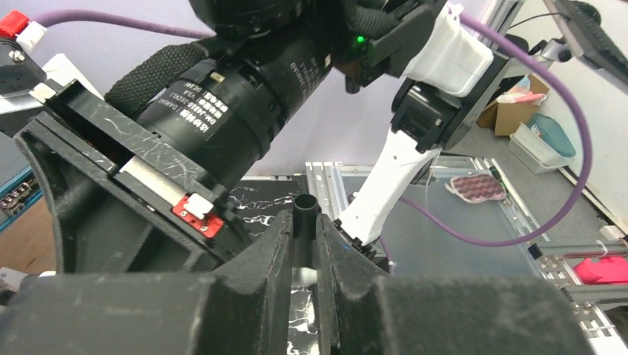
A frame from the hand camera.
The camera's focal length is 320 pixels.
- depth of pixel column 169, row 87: 148 mm
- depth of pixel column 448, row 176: 882 mm
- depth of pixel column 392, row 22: 169 mm
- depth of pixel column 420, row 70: 285 mm
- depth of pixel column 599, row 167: 1998 mm
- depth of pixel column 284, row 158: 810 mm
